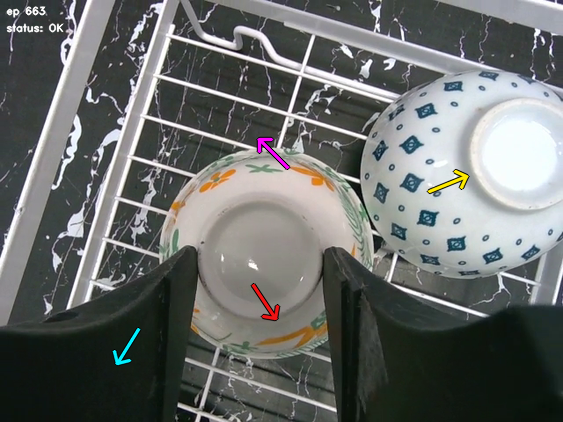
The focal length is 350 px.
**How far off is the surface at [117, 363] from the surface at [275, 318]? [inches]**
3.5

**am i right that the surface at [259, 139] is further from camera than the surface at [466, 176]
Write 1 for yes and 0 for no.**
1

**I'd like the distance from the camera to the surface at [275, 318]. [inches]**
5.7

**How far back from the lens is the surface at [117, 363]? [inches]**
2.4

